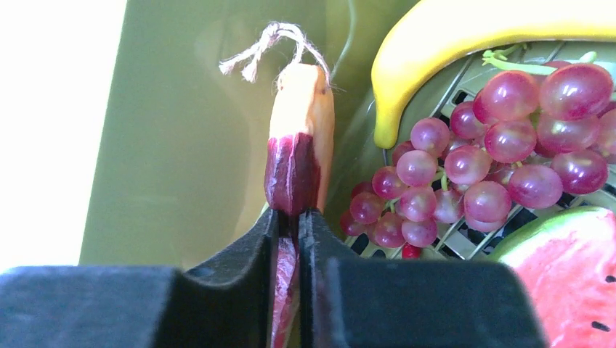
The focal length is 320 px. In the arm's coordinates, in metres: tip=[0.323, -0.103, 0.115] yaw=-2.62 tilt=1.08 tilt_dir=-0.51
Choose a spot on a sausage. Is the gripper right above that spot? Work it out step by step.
Sausage: pixel (298, 145)
Going straight down, the gripper lands at: (349, 205)
Error right in the picture ~ 0.019 m, ignoring height (the point only appears left of the landing spot because of the viewpoint)
Error up in the picture ~ 0.029 m
Picture right, in the arm's axes = (cos(yaw), sin(yaw)) = (cos(-2.62), sin(-2.62)) = (-0.867, -0.498)
Picture up, in the arm's axes = (-sin(yaw), cos(yaw)) = (0.498, -0.867)
Move = error right * picture right + error up * picture up = 0.019 * (-0.867, -0.498) + 0.029 * (0.498, -0.867) = (-0.002, -0.035) m
Target = tip + move = (0.323, -0.103) + (-0.002, -0.035) = (0.321, -0.138) m
Length of the move = sqrt((-0.002)**2 + (-0.035)**2) = 0.035 m
Lined up (within 0.02 m)? 0.035 >= 0.02, so no
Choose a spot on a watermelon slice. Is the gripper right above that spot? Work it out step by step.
Watermelon slice: pixel (567, 261)
Going straight down, the gripper lands at: (349, 205)
Error right in the picture ~ 0.099 m
Error up in the picture ~ -0.016 m
Picture right, in the arm's axes = (cos(yaw), sin(yaw)) = (cos(-2.62), sin(-2.62)) = (-0.867, -0.498)
Picture up, in the arm's axes = (-sin(yaw), cos(yaw)) = (0.498, -0.867)
Move = error right * picture right + error up * picture up = 0.099 * (-0.867, -0.498) + (-0.016) * (0.498, -0.867) = (-0.094, -0.035) m
Target = tip + move = (0.323, -0.103) + (-0.094, -0.035) = (0.229, -0.138) m
Length of the move = sqrt((-0.094)**2 + (-0.035)**2) = 0.100 m
Lined up (within 0.02 m)? 0.100 >= 0.02, so no
